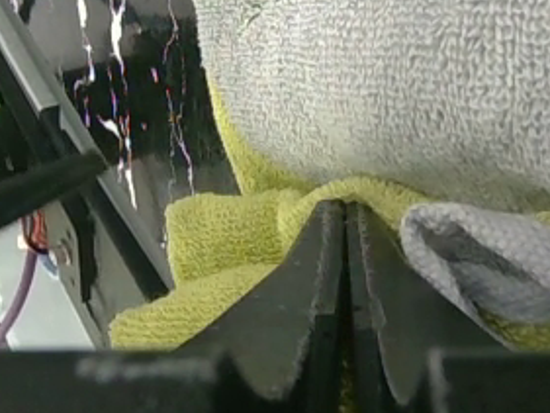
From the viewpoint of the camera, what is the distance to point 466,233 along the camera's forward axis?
110 mm

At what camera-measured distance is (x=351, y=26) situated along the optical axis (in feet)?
0.426

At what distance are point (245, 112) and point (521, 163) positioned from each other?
80 mm

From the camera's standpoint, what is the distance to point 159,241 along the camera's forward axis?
305 mm

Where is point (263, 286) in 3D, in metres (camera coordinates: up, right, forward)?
(-0.010, -0.001, 0.101)

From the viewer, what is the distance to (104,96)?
305 millimetres

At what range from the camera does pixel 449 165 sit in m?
0.118

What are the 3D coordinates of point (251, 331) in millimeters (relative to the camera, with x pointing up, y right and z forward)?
(-13, -2, 86)

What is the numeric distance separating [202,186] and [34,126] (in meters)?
0.187

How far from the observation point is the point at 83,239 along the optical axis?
14.97 inches

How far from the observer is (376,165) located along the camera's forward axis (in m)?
0.136

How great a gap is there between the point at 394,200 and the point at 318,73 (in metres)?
0.029

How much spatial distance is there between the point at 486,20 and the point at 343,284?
0.042 meters

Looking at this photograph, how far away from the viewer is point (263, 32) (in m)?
0.156

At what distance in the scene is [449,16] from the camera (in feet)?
0.356

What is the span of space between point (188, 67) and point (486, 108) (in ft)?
0.433

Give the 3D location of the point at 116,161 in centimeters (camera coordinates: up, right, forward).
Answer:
(1.9, -6.3, 31.7)

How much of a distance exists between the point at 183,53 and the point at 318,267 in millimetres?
128
